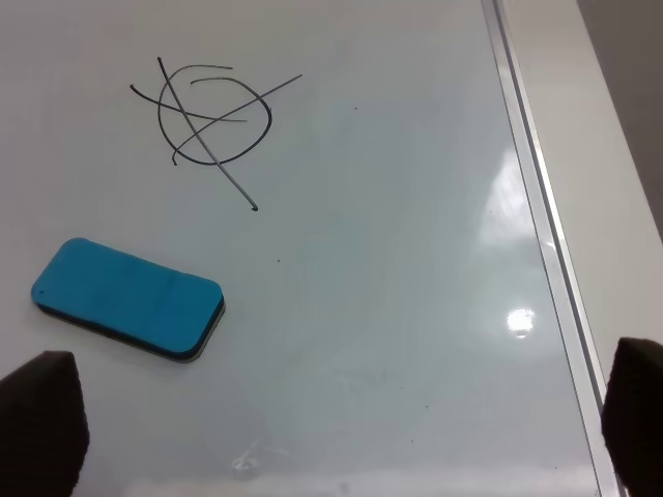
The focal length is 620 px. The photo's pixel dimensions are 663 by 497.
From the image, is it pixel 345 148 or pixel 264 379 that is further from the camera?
pixel 345 148

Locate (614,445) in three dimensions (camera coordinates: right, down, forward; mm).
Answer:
(54, 36, 119)

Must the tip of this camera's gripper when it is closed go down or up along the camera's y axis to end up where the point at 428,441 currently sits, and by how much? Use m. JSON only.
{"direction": "down", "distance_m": 0.079}

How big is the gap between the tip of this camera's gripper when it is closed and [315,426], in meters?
0.256

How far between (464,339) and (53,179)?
1.008 ft

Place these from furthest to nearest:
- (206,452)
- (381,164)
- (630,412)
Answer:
(381,164), (206,452), (630,412)

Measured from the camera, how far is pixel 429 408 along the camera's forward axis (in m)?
0.374

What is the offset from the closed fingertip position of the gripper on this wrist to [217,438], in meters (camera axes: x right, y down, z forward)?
(-0.069, 0.076, 0.239)

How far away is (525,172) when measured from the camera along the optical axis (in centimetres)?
47.7

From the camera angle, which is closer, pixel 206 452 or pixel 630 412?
pixel 630 412

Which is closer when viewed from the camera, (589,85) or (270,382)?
(270,382)

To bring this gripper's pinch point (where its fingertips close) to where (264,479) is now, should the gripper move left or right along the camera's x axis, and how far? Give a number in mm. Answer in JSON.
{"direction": "left", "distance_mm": 40}

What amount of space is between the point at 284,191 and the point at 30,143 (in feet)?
0.628

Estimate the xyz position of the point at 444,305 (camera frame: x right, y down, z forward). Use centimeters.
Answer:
(7.6, 3.5, 41.2)

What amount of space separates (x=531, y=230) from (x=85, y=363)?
0.311m

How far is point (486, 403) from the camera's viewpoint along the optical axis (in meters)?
0.377

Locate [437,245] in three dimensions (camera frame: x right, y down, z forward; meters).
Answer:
(0.076, -0.005, 0.437)

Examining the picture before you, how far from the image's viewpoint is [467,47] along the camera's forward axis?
1.790 ft

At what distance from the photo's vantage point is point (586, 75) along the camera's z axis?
21.94 inches

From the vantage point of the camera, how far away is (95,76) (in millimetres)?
506

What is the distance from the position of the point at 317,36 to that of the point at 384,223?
200mm

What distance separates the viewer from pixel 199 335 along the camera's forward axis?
370 millimetres

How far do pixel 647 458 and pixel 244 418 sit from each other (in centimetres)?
28.4

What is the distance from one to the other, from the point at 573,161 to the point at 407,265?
0.593ft

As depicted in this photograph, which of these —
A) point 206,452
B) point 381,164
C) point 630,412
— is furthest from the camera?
point 381,164

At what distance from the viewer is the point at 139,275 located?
38.6cm

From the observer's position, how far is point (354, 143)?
48.1 cm
